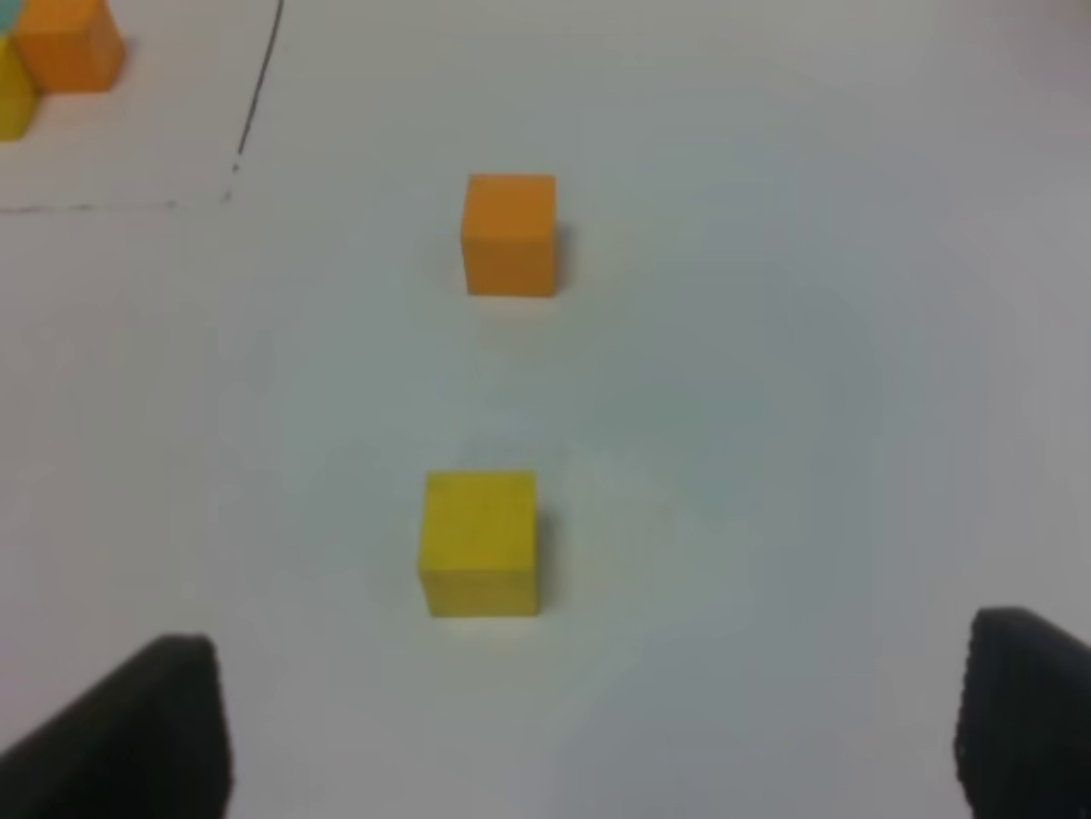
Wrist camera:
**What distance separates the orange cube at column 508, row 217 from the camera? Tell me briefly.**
0.438 meters or so.

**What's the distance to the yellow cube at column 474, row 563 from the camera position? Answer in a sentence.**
The yellow cube at column 474, row 563 sits about 0.347 meters away.

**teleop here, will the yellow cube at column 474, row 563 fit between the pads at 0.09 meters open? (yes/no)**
yes

